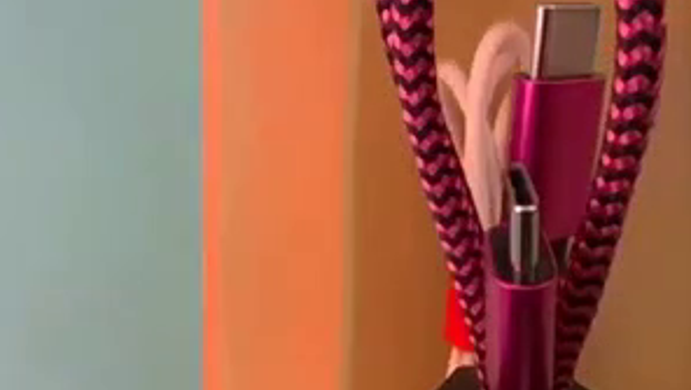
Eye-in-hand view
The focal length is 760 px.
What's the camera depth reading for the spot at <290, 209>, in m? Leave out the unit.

0.184

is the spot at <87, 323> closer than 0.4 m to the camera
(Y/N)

Y.

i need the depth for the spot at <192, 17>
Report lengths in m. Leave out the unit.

0.188

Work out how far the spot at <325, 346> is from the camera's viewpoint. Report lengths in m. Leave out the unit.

0.184

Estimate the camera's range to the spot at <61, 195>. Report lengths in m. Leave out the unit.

0.198

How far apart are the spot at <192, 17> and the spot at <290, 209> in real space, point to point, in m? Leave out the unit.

0.050

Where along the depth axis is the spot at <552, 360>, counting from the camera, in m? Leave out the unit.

0.084

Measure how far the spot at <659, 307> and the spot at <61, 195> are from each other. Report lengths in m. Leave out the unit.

0.148

